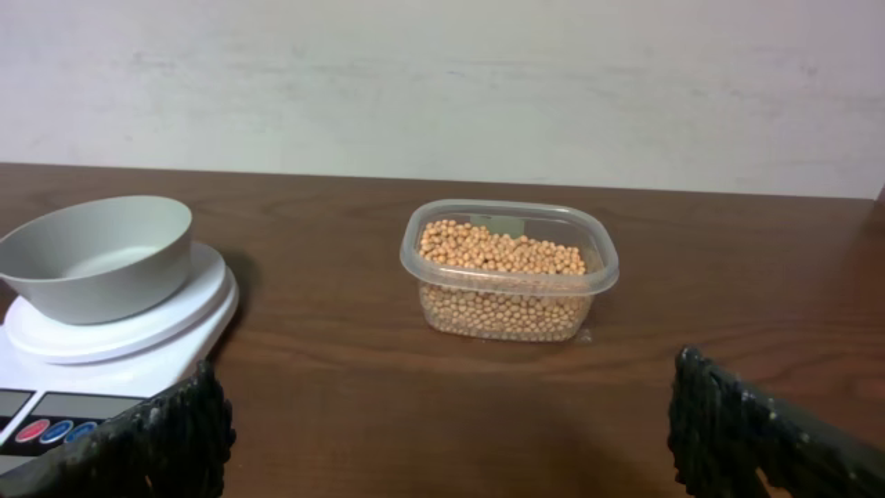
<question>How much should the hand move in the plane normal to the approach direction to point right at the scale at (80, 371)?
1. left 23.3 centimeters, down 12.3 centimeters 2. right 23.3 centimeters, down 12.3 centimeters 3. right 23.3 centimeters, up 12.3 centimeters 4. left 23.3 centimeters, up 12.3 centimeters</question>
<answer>1</answer>
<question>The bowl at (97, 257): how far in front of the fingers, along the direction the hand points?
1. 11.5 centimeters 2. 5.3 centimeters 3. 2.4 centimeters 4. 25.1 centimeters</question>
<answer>4</answer>
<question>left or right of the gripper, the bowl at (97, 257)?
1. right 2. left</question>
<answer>2</answer>
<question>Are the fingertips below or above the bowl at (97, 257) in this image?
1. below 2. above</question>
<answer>1</answer>
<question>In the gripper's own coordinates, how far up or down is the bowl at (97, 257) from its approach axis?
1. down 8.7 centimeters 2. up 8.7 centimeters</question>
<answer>1</answer>
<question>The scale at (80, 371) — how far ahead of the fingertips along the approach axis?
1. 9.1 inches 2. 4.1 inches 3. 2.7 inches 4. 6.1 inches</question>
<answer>4</answer>
